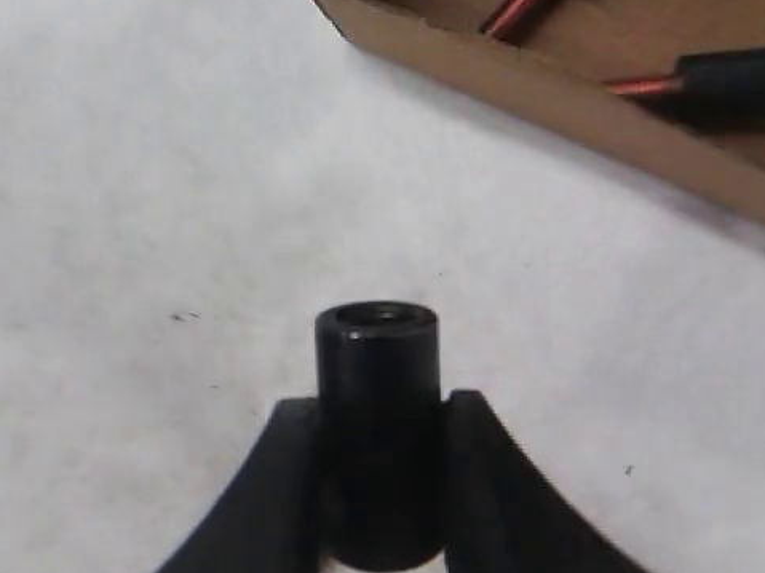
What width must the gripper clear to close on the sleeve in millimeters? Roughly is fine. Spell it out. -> fifteen millimetres
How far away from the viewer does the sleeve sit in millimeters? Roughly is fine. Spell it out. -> one hundred one millimetres
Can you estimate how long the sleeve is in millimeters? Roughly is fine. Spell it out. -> thirty-six millimetres
